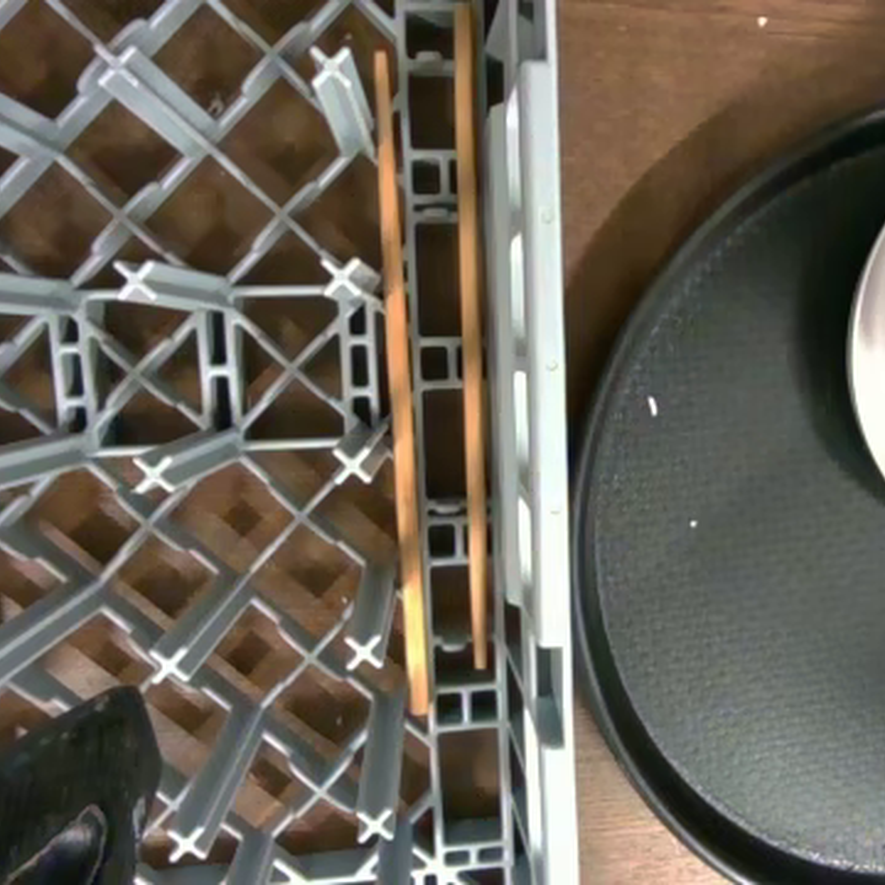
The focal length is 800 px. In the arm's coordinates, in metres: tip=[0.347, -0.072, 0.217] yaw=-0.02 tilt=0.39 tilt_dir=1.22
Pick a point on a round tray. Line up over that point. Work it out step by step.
Round tray: at (787, 618)
Where the gripper would land: (476, 483)
Gap right in the picture ≈ 0.134 m
Gap up in the picture ≈ -0.062 m
Picture right, in the arm's axes = (cos(yaw), sin(yaw)) = (cos(-0.02), sin(-0.02)) = (1.000, -0.020)
Picture up, in the arm's axes = (-sin(yaw), cos(yaw)) = (0.020, 1.000)
Move = gap right × picture right + gap up × picture up = 0.134 × (1.000, -0.020) + (-0.062) × (0.020, 1.000) = (0.133, -0.065) m
New position = tip + move = (0.347, -0.072) + (0.133, -0.065) = (0.480, -0.137) m
Length of the move = √(0.133² + (-0.065)²) = 0.148 m
Lined up before the move (within 0.02 m)? 0.148 ≥ 0.02, so no
